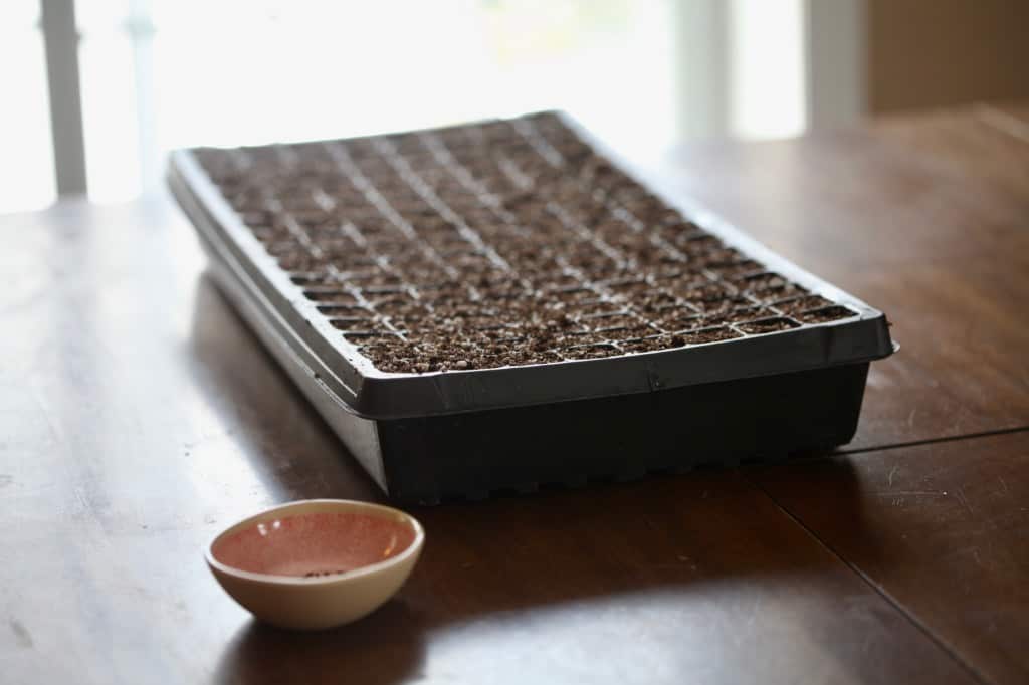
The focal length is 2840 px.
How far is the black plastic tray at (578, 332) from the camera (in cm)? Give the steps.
Edge pixels: (170, 160), (895, 346)
Actual span ≈ 36.3 cm
Span in the image = √((895 - 170)² + (346 - 160)²) = 748 px
Distance from the camera = focal length × actual span / span in the image = 2840 × 36.3 / 748 = 137.8 cm
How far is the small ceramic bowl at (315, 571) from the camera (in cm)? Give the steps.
Edge pixels: (205, 558), (420, 558)
Actual span ≈ 9.7 cm
Span in the image = 420 - 205 = 215 px
Distance from the camera = focal length × actual span / span in the image = 2840 × 9.7 / 215 = 128.1 cm
